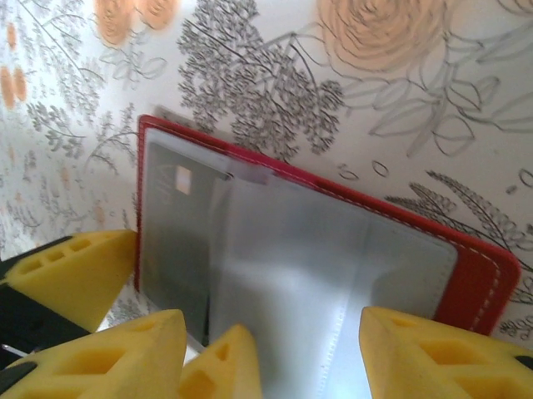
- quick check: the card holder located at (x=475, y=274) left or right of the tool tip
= right
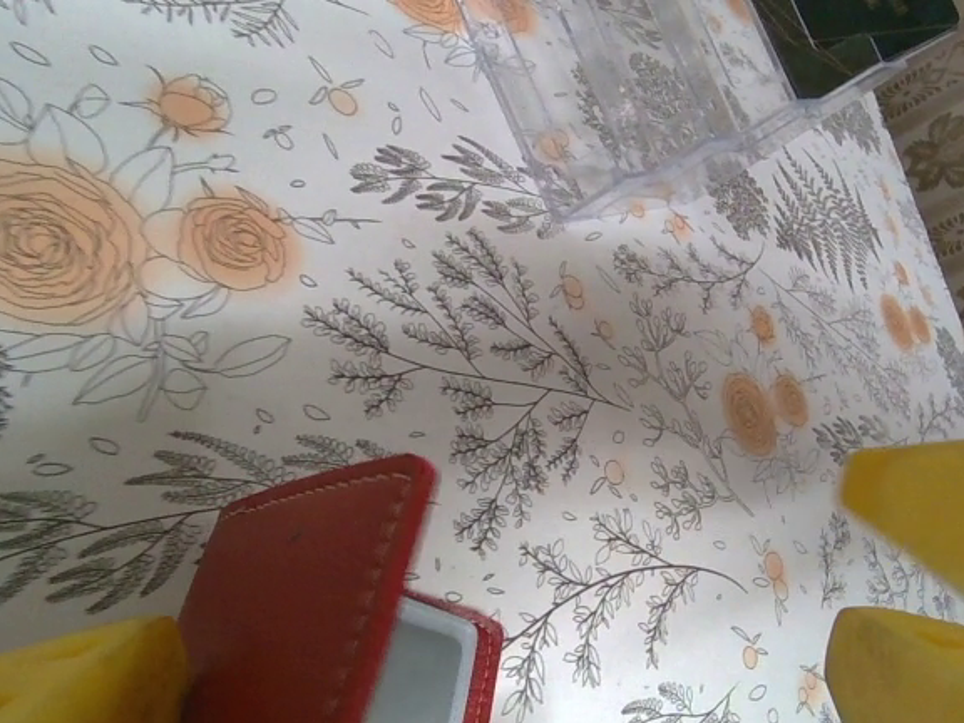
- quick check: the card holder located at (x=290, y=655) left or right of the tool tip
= left
